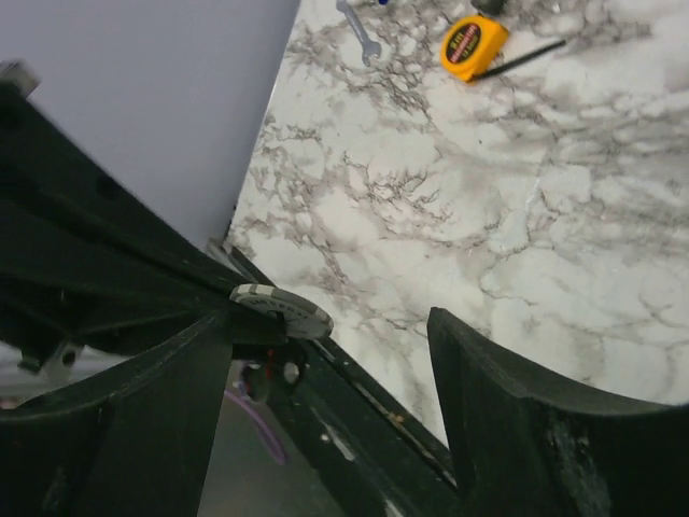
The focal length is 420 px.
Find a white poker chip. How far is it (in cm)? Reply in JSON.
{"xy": [307, 322], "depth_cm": 15.4}
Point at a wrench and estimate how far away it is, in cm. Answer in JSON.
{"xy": [369, 47], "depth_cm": 54.3}
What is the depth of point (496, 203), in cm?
38.6
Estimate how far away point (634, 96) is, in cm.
31.2
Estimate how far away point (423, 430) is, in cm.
41.6
